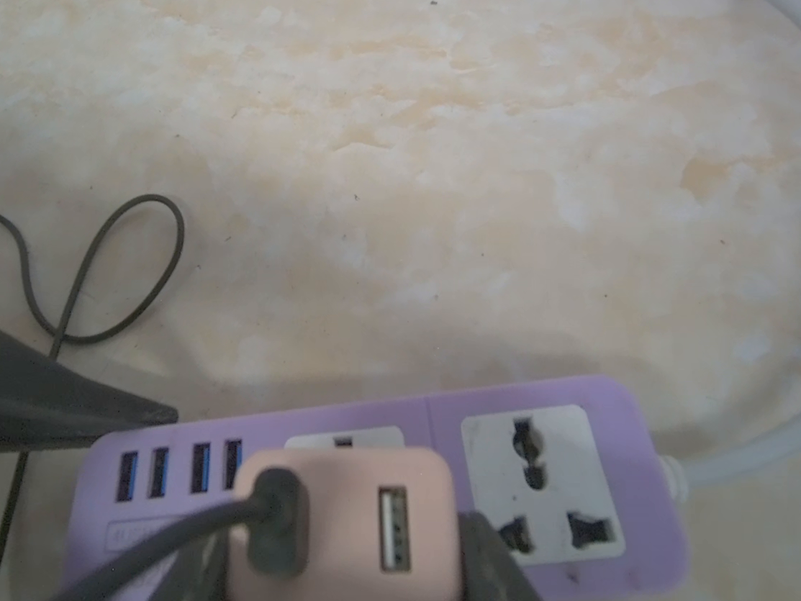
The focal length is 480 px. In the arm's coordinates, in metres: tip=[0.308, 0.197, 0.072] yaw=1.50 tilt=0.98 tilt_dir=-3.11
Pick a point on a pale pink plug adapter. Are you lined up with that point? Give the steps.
Pale pink plug adapter: at (381, 571)
Going straight down, the gripper lands at: (345, 514)
Error right in the image ≈ 0.009 m
Error up in the image ≈ -0.007 m
Image right, in the arm's axes = (cos(yaw), sin(yaw)) = (cos(1.50), sin(1.50)) = (0.071, 0.997)
Image up, in the arm's axes = (-sin(yaw), cos(yaw)) = (-0.997, 0.071)
Move = error right × image right + error up × image up = 0.009 × (0.071, 0.997) + (-0.007) × (-0.997, 0.071) = (0.008, 0.008) m
Goal = tip + move = (0.308, 0.197) + (0.008, 0.008) = (0.316, 0.205) m
Distance to move = √(0.008² + 0.008²) = 0.011 m
Lined up (within 0.02 m)? 0.011 < 0.02, so yes
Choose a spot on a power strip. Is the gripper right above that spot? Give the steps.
Power strip: at (548, 452)
Going straight down, the gripper lands at: (345, 514)
Error right in the image ≈ 0.046 m
Error up in the image ≈ 0.013 m
Image right, in the arm's axes = (cos(yaw), sin(yaw)) = (cos(1.50), sin(1.50)) = (0.071, 0.997)
Image up, in the arm's axes = (-sin(yaw), cos(yaw)) = (-0.997, 0.071)
Move = error right × image right + error up × image up = 0.046 × (0.071, 0.997) + 0.013 × (-0.997, 0.071) = (-0.010, 0.047) m
Goal = tip + move = (0.308, 0.197) + (-0.010, 0.047) = (0.298, 0.244) m
Distance to move = √((-0.010)² + 0.047²) = 0.048 m
Lined up (within 0.02 m)? 0.048 ≥ 0.02, so no
